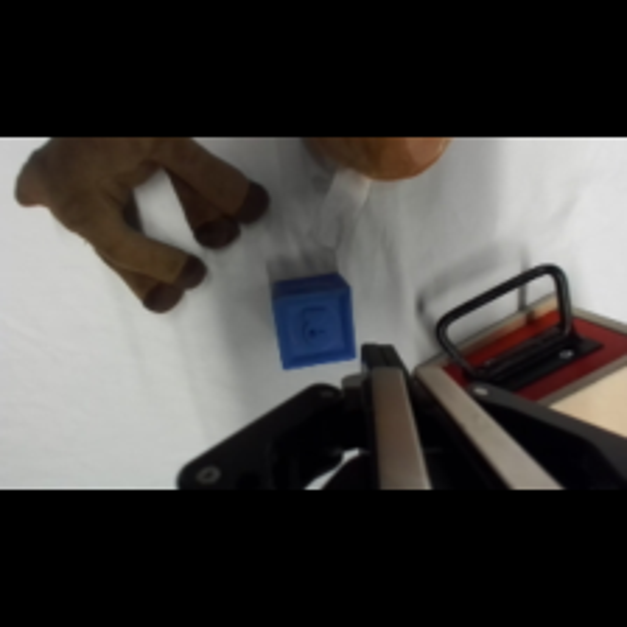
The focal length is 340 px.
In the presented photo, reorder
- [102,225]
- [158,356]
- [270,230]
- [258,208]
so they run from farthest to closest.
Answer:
1. [158,356]
2. [270,230]
3. [258,208]
4. [102,225]

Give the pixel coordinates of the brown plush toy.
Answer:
(127, 211)

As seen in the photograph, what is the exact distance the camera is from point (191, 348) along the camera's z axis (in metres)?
0.293

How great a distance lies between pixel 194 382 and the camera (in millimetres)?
302

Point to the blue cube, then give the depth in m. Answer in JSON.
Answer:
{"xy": [314, 320], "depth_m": 0.245}

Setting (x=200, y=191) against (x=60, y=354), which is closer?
(x=200, y=191)

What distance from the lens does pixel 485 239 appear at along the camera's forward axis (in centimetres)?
28.9

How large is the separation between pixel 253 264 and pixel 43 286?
0.537ft

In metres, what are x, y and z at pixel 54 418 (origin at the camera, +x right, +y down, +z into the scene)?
(-0.231, 0.090, 0.300)

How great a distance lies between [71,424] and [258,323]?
19.3cm

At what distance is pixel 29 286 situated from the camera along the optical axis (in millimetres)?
264

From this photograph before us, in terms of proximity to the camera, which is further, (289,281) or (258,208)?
(289,281)

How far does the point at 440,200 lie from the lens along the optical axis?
0.275 meters

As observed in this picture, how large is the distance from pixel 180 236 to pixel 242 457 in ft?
0.729

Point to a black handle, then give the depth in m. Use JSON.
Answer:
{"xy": [510, 314], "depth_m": 0.313}

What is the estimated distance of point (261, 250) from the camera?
27.3cm

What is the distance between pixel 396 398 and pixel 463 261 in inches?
9.11

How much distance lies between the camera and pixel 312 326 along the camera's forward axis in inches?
9.69

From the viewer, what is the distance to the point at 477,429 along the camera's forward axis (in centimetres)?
8.4

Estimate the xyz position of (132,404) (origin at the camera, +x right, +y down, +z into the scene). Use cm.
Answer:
(-16.3, 7.8, 30.3)
